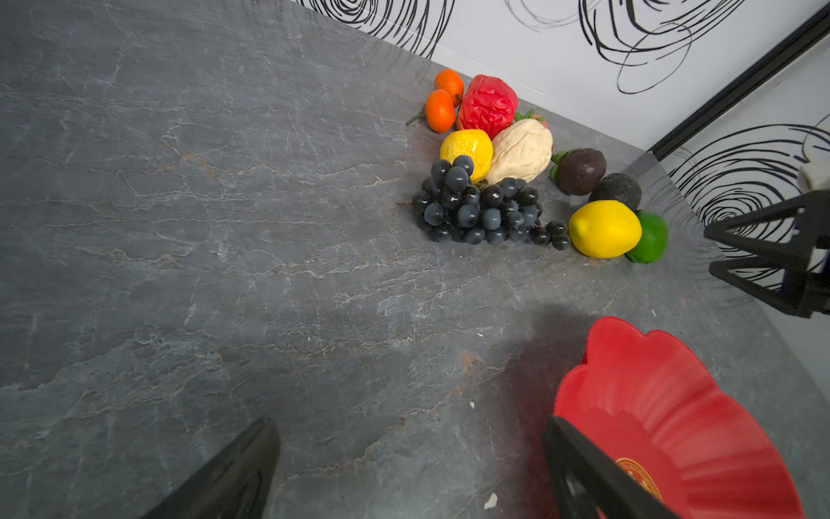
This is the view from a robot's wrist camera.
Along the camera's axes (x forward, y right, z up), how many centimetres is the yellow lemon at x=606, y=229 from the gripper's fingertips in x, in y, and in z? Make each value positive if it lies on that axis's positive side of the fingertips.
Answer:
22.9, 21.7, 8.4
